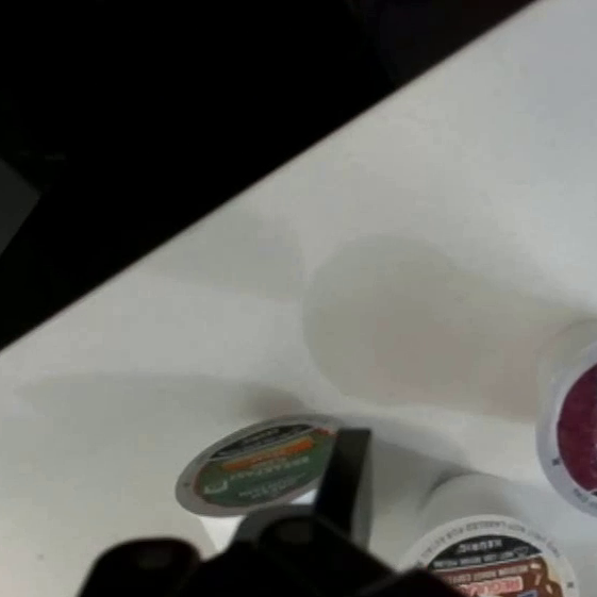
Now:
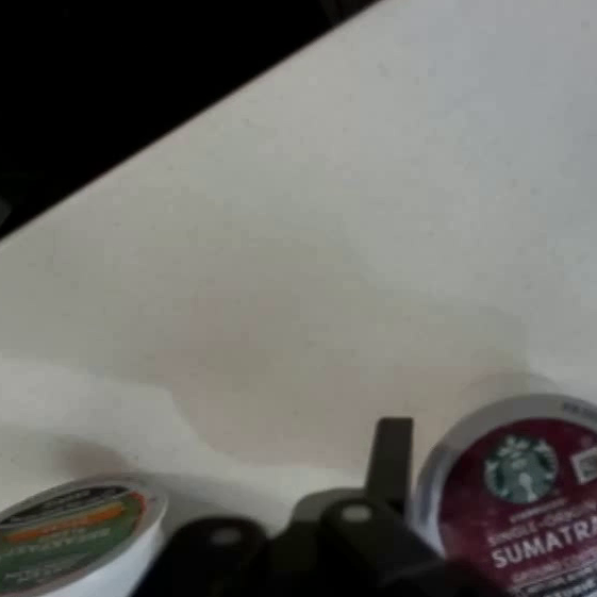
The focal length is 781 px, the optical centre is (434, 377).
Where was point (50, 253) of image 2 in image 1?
[241, 232]
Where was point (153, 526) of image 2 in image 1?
hidden
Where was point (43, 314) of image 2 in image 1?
[234, 283]
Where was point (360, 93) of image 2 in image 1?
[501, 89]
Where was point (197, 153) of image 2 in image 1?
[365, 144]
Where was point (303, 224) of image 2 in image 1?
[452, 200]
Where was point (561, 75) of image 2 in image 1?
out of view
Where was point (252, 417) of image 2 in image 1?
[406, 365]
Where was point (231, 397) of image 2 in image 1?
[389, 348]
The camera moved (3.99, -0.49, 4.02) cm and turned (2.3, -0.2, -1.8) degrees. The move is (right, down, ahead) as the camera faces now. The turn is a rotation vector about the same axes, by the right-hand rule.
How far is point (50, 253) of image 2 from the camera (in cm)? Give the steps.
Match in image 1: (241, 232)
Lens distortion: small
Without the rotation = (241, 232) rotated by (-2.3, 0.2, 1.8) degrees = (249, 258)
Parallax in x = 249 - 50 = 199 px
Pixels from centre = 249 - 434 = -185 px
Depth = (focal length · move right - pixels from centre · move ahead) / parallax = (781 · 3.99 - (-185) · 4.02) / 199 = (3116.19 - (-743.7)) / 199 = 3859.89 / 199 = 19.4 cm
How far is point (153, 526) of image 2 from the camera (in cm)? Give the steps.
Match in image 1: hidden, so can't triangulate
Depth ≈ 18.0 cm
